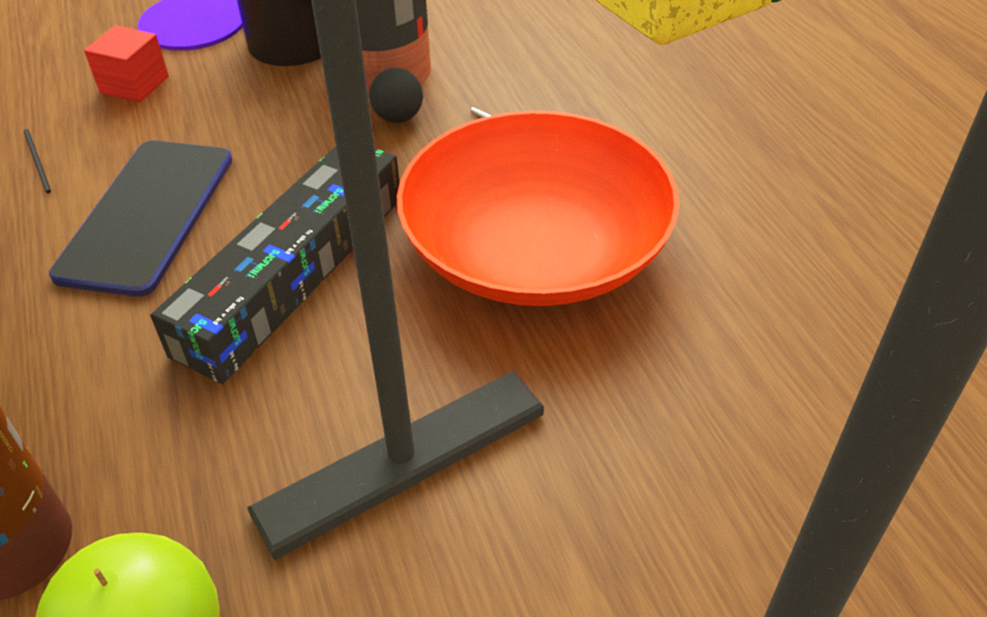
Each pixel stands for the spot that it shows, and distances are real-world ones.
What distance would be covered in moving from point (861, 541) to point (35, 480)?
1.268 ft

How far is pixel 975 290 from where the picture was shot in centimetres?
13.0

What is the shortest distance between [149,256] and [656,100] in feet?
1.263

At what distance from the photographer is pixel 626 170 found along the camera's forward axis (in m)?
0.631

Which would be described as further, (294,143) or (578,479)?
(294,143)

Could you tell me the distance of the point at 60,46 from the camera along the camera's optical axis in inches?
31.28

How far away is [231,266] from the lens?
1.821 ft

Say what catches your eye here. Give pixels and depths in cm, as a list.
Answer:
- cube (126, 63): 71.1 cm

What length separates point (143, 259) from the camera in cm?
60.4

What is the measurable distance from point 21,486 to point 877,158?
1.886ft

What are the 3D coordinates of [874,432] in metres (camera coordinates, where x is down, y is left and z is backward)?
(0.021, -0.063, -0.158)

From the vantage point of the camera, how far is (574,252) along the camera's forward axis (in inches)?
23.94

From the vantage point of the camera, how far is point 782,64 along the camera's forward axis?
0.760m

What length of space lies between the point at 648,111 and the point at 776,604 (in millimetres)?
553

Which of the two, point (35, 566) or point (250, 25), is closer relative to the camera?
point (35, 566)

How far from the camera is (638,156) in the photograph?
0.624m

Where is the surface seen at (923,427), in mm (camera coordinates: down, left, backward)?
(19, -69, -153)

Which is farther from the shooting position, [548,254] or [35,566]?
[548,254]
